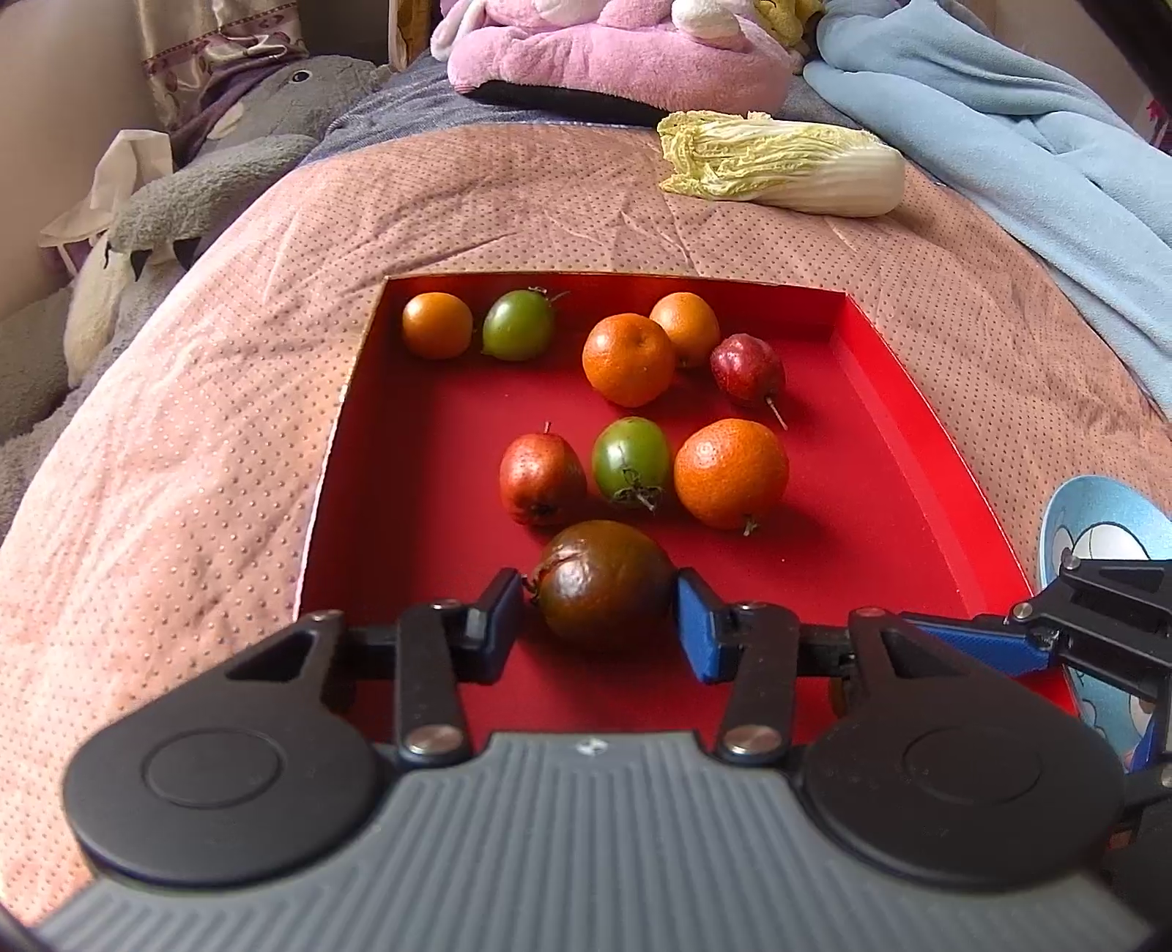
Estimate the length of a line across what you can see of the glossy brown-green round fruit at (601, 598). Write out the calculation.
Actual span ~ 3.5 cm
Endpoints: (596, 645), (611, 520)
Span in pixels = sqrt((611 - 596)**2 + (645 - 520)**2) = 126 px
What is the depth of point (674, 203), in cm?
35.1
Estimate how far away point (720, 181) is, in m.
0.368
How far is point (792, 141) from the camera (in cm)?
35.0
